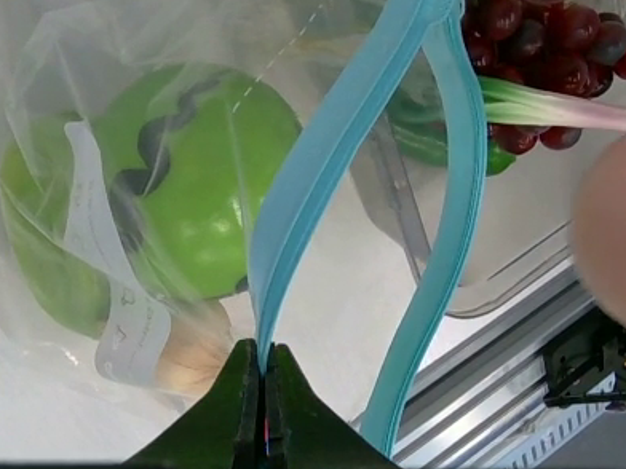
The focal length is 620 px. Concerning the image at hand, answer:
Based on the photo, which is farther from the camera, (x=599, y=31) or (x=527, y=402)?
(x=527, y=402)

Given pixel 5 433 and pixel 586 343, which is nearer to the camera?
pixel 5 433

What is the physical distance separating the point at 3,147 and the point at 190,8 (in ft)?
0.34

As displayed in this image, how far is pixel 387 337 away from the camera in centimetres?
41.2

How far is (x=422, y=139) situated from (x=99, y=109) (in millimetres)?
164

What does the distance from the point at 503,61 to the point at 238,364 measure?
23.7 cm

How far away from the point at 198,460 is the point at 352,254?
0.30m

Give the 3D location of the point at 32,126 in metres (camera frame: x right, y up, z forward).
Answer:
(-0.120, 0.046, 0.263)

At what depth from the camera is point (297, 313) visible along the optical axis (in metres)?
0.37

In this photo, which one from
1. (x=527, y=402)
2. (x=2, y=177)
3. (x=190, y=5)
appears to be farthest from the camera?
(x=527, y=402)

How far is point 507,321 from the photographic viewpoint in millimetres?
475

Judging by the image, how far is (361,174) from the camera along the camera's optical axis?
35.8 centimetres

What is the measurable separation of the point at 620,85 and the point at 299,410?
433 mm

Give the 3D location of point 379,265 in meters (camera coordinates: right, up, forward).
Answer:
(0.041, -0.020, 0.390)

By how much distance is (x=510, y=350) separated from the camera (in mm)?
483

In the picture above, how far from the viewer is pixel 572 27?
0.990ft

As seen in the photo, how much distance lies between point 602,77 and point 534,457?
0.35 meters

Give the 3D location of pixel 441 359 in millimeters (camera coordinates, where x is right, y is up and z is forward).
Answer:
(93, -92, 455)

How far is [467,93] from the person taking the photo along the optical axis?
0.15 metres

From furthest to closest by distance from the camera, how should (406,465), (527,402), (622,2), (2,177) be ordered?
1. (527,402)
2. (406,465)
3. (622,2)
4. (2,177)

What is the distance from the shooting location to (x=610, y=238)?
0.408ft

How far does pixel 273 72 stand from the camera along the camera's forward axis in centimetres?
31.2

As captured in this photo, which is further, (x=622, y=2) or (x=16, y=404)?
(x=622, y=2)
